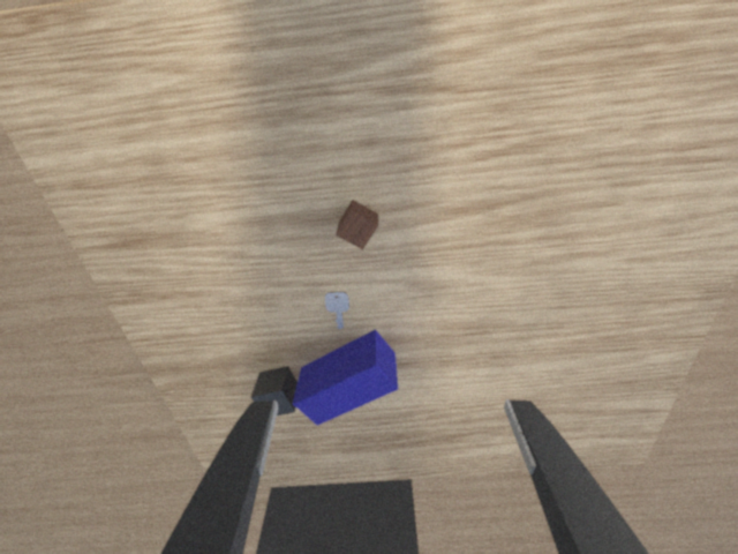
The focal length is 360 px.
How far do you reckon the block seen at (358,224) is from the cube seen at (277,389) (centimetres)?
23.6cm.
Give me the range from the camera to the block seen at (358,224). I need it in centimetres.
33.9cm.
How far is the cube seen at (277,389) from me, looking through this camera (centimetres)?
44.2cm.
